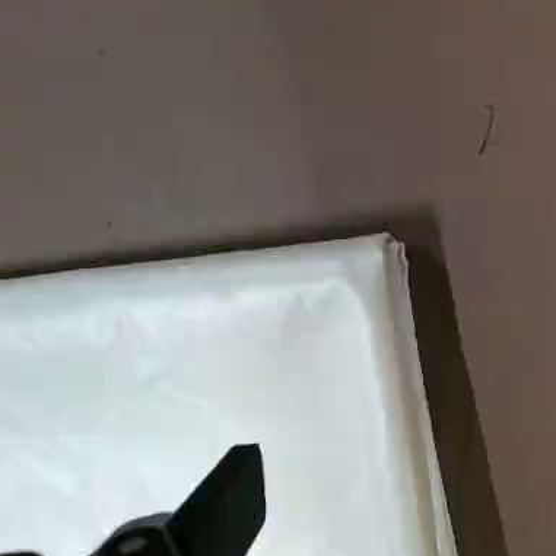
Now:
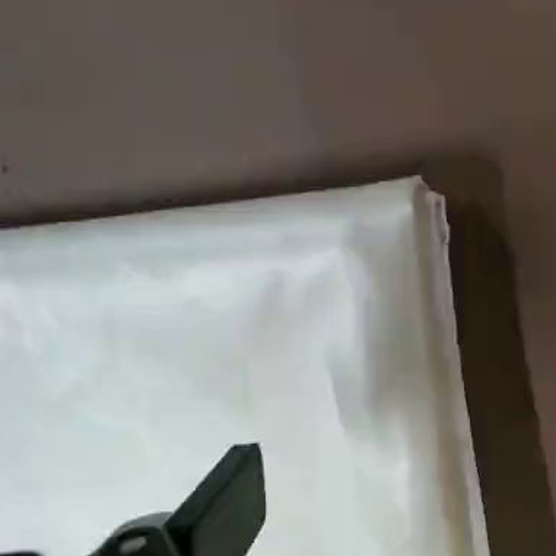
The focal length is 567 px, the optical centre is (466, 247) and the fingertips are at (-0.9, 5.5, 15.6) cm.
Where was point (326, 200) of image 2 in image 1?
[326, 248]
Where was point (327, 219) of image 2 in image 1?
[328, 260]
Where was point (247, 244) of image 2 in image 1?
[278, 276]
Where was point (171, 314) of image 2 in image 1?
[225, 324]
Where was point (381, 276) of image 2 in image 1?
[364, 299]
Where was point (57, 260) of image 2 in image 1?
[149, 286]
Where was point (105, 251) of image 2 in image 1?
[183, 281]
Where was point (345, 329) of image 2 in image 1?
[340, 339]
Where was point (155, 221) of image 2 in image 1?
[218, 260]
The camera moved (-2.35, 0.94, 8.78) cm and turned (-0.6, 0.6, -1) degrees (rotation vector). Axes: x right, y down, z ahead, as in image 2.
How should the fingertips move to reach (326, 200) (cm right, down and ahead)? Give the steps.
Match in image 1: (326, 248)
Lens distortion: small
Without the rotation = (326, 248) rotated by (0.6, -0.6, 1) degrees = (320, 240)
Parallax in y = 240 - 200 = 40 px
Pixels from centre = 240 - 247 = -7 px
Depth = (focal length * move down - pixels from centre * move ahead) / parallax = (567 * 0.94 - (-7) * 8.78) / 40 = (532.98 - (-61.46)) / 40 = 594.44 / 40 = 14.9 cm
Right of the camera = (x - centre x) * depth / focal length = (326 - 466) * 14.9 / 567 = -3.7 cm
Down from the camera = (y - centre y) * depth / focal length = (200 - 247) * 14.9 / 567 = -1.2 cm
Offset = (right, down, depth) - fingertips = (-3.7, -1.2, 14.9) - (-0.9, 5.5, 15.6) = (-2.8, -6.7, -0.7) cm
Would the fingertips close on that exact spot? no
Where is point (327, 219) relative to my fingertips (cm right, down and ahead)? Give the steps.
Match in image 1: (328, 260)
Lens distortion: small
Without the rotation = (328, 260) rotated by (0.6, -0.6, 1) degrees = (322, 252)
Parallax in y = 252 - 219 = 33 px
Pixels from centre = 252 - 247 = 5 px
Depth = (focal length * move down - pixels from centre * move ahead) / parallax = (567 * 0.94 - 5 * 8.78) / 33 = (532.98 - 43.9) / 33 = 489.08 / 33 = 14.8 cm
Right of the camera = (x - centre x) * depth / focal length = (327 - 466) * 14.8 / 567 = -3.6 cm
Down from the camera = (y - centre y) * depth / focal length = (219 - 247) * 14.8 / 567 = -0.7 cm
Offset = (right, down, depth) - fingertips = (-3.6, -0.7, 14.8) - (-0.9, 5.5, 15.6) = (-2.7, -6.2, -0.8) cm
Would the fingertips close on that exact spot? no
